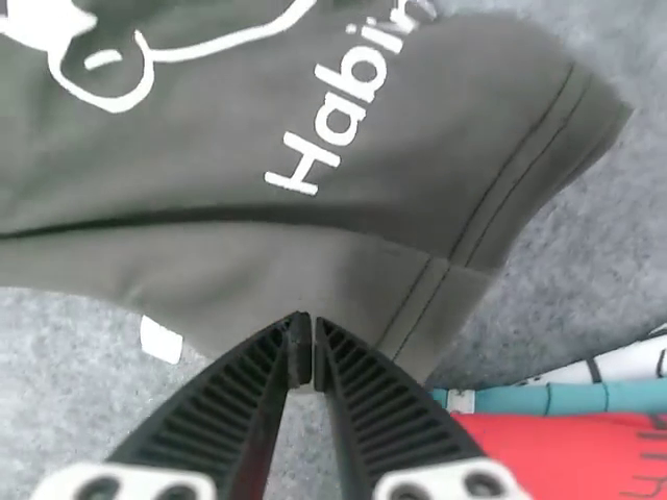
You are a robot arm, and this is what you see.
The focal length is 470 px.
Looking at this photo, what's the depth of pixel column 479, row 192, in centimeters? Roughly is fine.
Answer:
17 centimeters
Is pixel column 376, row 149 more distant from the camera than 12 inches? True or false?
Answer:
false
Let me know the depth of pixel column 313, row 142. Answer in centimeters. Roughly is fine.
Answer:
16 centimeters
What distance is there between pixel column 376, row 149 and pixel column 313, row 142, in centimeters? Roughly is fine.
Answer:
2 centimeters
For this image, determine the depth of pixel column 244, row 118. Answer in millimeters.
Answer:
155 millimeters
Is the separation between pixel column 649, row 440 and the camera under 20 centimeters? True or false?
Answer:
true
